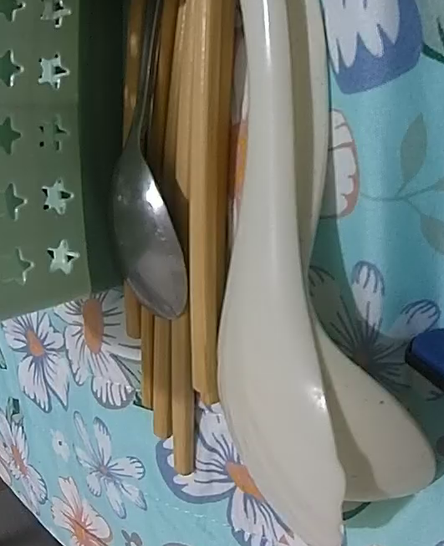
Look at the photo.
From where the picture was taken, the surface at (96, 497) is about 229 mm away.
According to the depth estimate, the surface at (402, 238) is 103 mm from the camera.
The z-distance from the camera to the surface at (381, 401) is 98 mm.
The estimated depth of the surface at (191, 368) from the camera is 159 mm.
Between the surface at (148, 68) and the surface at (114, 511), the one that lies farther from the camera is the surface at (114, 511).
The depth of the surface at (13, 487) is 322 mm.
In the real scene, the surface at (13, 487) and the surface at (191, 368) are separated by 249 mm, point to point.
